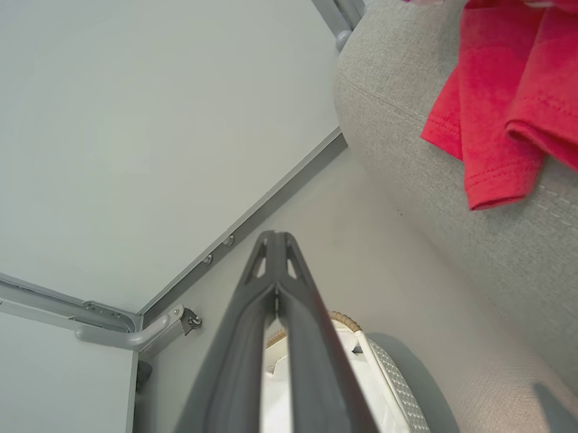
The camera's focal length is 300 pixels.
i need the depth for the surface at 527,252
(1) 12.0 cm
(2) 24.8 cm
(3) 17.2 cm
3

Is the surface at 42,18 at a shallower depth than the surface at 481,228?
(1) No
(2) Yes
1

So how far away from us is the surface at 179,241 in this picture?
(1) 299.0 cm
(2) 77.9 cm
(3) 586.0 cm
(4) 152.6 cm
2

the depth at the surface at 341,293?
(1) 58.0 cm
(2) 34.0 cm
(3) 19.9 cm
1

What's the range from the camera to the surface at 102,23?
(1) 26.1 cm
(2) 45.2 cm
2

Estimate the camera's range to the surface at 439,337.
(1) 44.3 cm
(2) 85.5 cm
1

